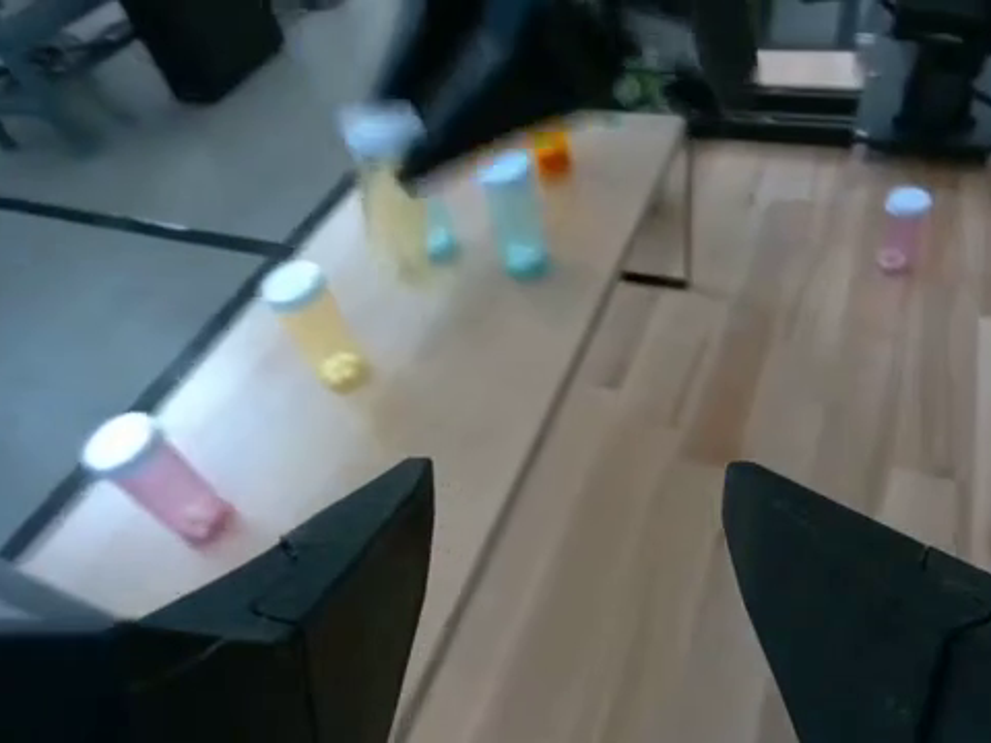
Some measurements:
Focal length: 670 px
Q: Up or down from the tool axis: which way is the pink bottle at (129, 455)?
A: Down.
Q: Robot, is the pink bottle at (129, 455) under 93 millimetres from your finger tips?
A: No.
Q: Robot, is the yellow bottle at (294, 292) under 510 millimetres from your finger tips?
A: Yes.
